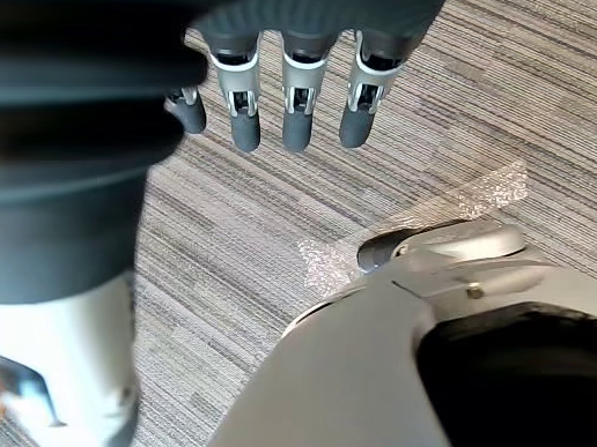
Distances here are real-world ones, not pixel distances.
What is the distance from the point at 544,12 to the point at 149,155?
0.703 meters

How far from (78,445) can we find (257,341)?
0.557 meters

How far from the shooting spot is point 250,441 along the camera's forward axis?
107 millimetres

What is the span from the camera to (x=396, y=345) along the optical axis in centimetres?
12.8

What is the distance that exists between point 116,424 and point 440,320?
12.3 centimetres

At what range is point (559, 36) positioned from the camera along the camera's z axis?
550mm

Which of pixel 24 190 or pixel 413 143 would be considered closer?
pixel 24 190

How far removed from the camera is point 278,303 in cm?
60.7

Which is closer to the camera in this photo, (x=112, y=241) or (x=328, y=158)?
(x=112, y=241)

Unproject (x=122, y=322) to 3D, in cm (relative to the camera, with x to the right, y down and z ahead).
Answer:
(-3.7, 2.1, 7.1)

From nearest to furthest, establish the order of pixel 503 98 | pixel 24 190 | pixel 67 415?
pixel 24 190
pixel 67 415
pixel 503 98

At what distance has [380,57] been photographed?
120mm

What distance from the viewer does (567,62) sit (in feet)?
1.794

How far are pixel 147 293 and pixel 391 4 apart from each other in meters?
0.682

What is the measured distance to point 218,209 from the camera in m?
0.636

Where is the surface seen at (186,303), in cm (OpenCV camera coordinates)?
(-21.0, 15.0, 63.9)

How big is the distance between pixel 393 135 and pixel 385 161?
1.68 inches

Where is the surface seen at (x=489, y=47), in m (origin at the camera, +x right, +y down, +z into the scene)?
(0.293, -0.270, 0.564)

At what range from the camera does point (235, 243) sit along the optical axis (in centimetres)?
62.7

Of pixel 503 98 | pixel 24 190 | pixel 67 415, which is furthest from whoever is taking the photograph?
pixel 503 98

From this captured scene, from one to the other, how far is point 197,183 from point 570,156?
1.960ft

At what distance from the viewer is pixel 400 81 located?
22.87 inches

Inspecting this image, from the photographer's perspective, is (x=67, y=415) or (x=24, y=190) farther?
(x=67, y=415)
